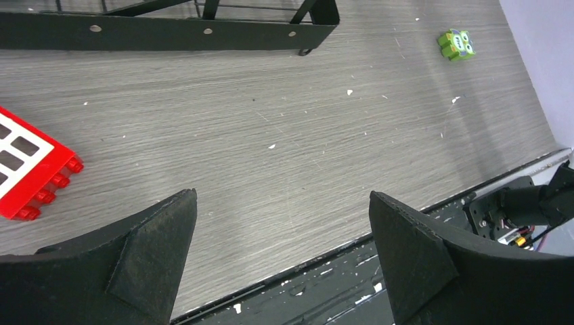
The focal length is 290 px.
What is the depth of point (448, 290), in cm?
7.8
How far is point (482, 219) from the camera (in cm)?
45.6
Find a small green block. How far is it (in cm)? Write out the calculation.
Pixel: (456, 45)
Endpoints: (450, 29), (460, 59)
Apparent size = sqrt((460 - 450)**2 + (59 - 29)**2) = 32 px
Physical size ~ 5.7 cm
Distance from the camera = focal length * physical size / apparent size = 290 * 5.7 / 32 = 51.7 cm
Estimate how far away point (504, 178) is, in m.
0.52
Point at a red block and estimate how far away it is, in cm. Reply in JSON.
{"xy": [26, 166], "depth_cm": 22.0}
